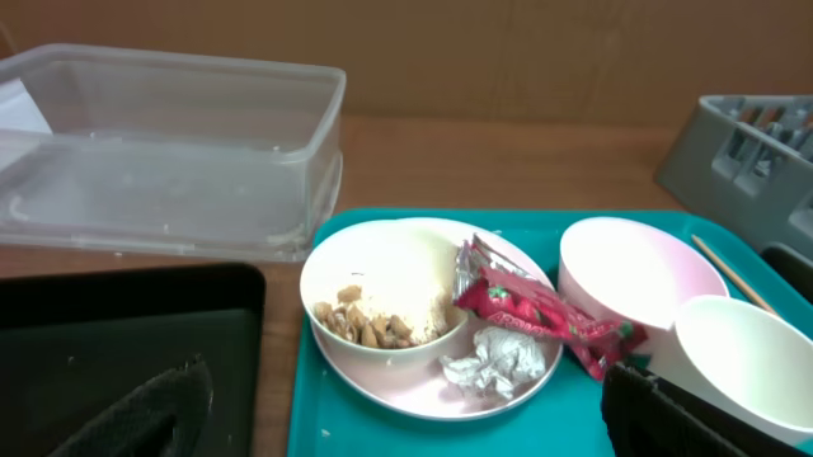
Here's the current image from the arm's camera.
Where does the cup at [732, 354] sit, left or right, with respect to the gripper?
Right
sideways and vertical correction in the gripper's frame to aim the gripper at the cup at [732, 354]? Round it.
18 centimeters right and 9 centimeters down
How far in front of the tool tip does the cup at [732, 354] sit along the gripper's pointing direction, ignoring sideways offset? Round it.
Roughly 10 centimeters
